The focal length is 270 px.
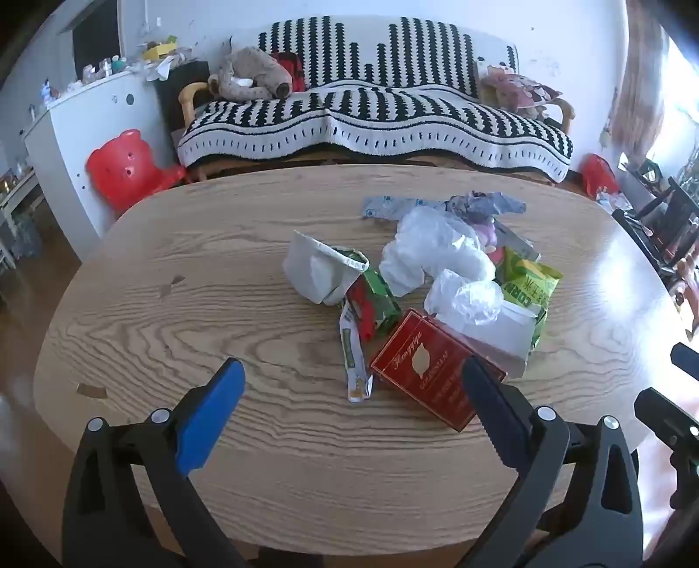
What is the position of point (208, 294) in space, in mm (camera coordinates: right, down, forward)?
(-161, 13, 273)

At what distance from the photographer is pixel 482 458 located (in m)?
0.158

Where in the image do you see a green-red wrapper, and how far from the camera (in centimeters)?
[374, 306], 22.8 centimeters

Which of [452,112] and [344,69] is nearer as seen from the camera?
[452,112]

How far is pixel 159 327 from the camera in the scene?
24.3cm

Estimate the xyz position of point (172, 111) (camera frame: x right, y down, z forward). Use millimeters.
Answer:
(-1078, -1041, 1105)

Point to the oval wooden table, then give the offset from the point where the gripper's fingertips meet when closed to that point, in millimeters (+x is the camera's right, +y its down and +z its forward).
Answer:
[175, 332], offset (-188, 18, 109)

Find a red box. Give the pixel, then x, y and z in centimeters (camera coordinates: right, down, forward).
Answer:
[430,380], at (5.8, 7.1, 18.0)

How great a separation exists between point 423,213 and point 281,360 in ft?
0.648

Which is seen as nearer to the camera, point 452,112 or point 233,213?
point 233,213

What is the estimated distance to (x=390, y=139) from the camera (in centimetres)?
83.5

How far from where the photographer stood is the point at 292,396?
0.202 meters

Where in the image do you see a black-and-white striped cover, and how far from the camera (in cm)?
(376, 118), 79.6 cm

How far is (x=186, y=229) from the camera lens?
0.360 meters

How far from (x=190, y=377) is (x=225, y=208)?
28.6cm

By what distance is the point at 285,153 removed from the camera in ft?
2.864

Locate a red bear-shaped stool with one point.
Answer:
(127, 168)

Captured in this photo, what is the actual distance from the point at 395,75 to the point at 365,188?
1117 mm

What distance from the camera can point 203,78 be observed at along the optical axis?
40.52 inches

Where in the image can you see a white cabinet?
[88, 127]

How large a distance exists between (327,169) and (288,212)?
14.7cm

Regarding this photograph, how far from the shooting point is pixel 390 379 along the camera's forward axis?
188mm

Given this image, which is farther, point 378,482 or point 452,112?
point 452,112
